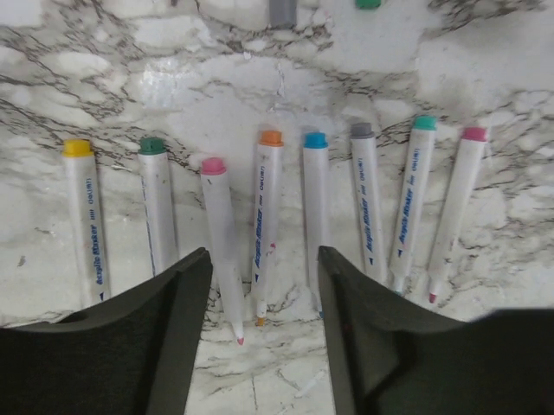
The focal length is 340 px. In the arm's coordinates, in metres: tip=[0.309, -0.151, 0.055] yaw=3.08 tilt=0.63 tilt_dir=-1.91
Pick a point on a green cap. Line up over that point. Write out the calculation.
Green cap: at (152, 146)
Going straight down, the gripper lands at: (252, 227)
Error right in the image ~ -0.046 m
Error up in the image ~ 0.045 m
Image right, in the arm's axes = (cos(yaw), sin(yaw)) = (cos(3.08), sin(3.08)) = (-0.998, 0.062)
Image up, in the arm's axes = (-sin(yaw), cos(yaw)) = (-0.062, -0.998)
Move = error right * image right + error up * image up = -0.046 * (-0.998, 0.062) + 0.045 * (-0.062, -0.998) = (0.043, -0.048) m
Target = tip + move = (0.309, -0.151) + (0.043, -0.048) = (0.352, -0.199) m
Distance to move = sqrt(0.043**2 + (-0.048)**2) = 0.064 m
Lined up already (within 0.02 m)? 0.064 >= 0.02, so no
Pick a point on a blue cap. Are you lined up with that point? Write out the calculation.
Blue cap: at (316, 140)
Going straight down, the gripper lands at: (252, 227)
Error right in the image ~ 0.032 m
Error up in the image ~ 0.046 m
Image right, in the arm's axes = (cos(yaw), sin(yaw)) = (cos(3.08), sin(3.08)) = (-0.998, 0.062)
Image up, in the arm's axes = (-sin(yaw), cos(yaw)) = (-0.062, -0.998)
Move = error right * image right + error up * image up = 0.032 * (-0.998, 0.062) + 0.046 * (-0.062, -0.998) = (-0.035, -0.044) m
Target = tip + move = (0.309, -0.151) + (-0.035, -0.044) = (0.274, -0.195) m
Distance to move = sqrt((-0.035)**2 + (-0.044)**2) = 0.056 m
Lined up (within 0.02 m)? 0.056 >= 0.02, so no
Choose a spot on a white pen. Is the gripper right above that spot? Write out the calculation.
White pen: at (473, 138)
Going straight down, the gripper lands at: (252, 227)
Error right in the image ~ 0.124 m
Error up in the image ~ 0.047 m
Image right, in the arm's axes = (cos(yaw), sin(yaw)) = (cos(3.08), sin(3.08)) = (-0.998, 0.062)
Image up, in the arm's axes = (-sin(yaw), cos(yaw)) = (-0.062, -0.998)
Move = error right * image right + error up * image up = 0.124 * (-0.998, 0.062) + 0.047 * (-0.062, -0.998) = (-0.127, -0.039) m
Target = tip + move = (0.309, -0.151) + (-0.127, -0.039) = (0.182, -0.190) m
Distance to move = sqrt((-0.127)**2 + (-0.039)**2) = 0.133 m
Lined up (within 0.02 m)? 0.133 >= 0.02, so no
